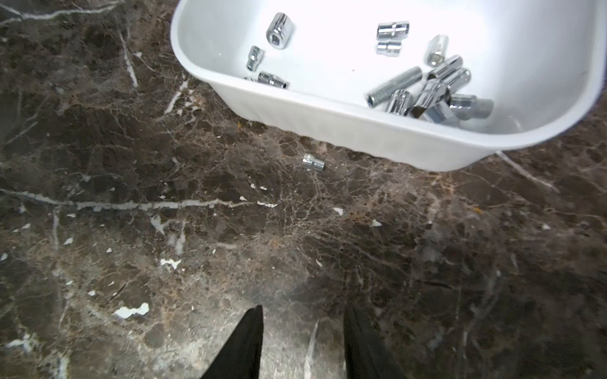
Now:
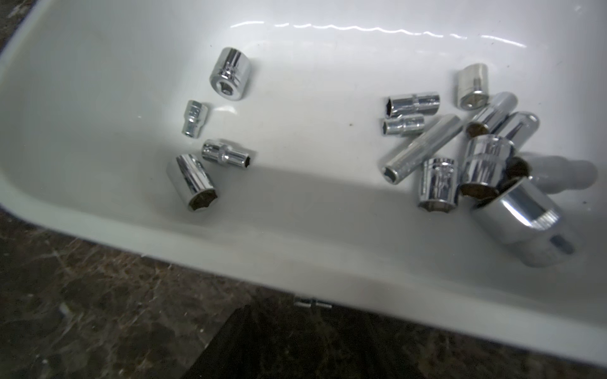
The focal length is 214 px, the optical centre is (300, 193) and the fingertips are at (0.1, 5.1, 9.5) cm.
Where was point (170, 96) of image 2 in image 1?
[241, 43]
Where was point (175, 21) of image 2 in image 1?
out of view
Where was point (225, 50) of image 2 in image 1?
[278, 14]
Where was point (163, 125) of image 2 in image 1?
[235, 61]
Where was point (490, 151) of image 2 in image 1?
[433, 89]
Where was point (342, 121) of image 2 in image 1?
[347, 68]
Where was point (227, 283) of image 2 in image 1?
[266, 155]
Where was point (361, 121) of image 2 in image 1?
[359, 67]
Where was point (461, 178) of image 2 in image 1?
[413, 104]
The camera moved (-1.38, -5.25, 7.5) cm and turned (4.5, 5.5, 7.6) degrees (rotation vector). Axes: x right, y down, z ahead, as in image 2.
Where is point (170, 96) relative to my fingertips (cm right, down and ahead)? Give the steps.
Match in image 1: (241, 43)
Lens distortion: small
Corrected for the turn = (241, 43) rotated by (-4.5, -5.5, -7.6) degrees = (204, 72)
Parallax in x = 204 - 170 = 34 px
Pixels from centre = 204 - 300 = -96 px
Depth = (focal length * move right - pixels from centre * move ahead) / parallax = (214 * (-1.38) - (-96) * 7.5) / 34 = (-295.32 - (-720)) / 34 = 424.68 / 34 = 12.5 cm
Right of the camera ~ -7.6 cm
Down from the camera ~ -5.3 cm
Offset = (right, down, depth) - fingertips = (-7.6, -5.3, 12.5) - (0.1, 5.1, 9.5) = (-7.7, -10.4, 3.0) cm
Is that point where the fingertips would close? no
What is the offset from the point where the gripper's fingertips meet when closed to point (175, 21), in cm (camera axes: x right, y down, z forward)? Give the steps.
Match in image 1: out of view, so can't triangulate
Depth ~ 12.6 cm
Right of the camera ~ -7.4 cm
Down from the camera ~ -9.5 cm
Offset = (right, down, depth) - fingertips = (-7.4, -9.5, 12.6) - (0.1, 5.1, 9.5) = (-7.5, -14.6, 3.1) cm
Is that point where the fingertips would close? no
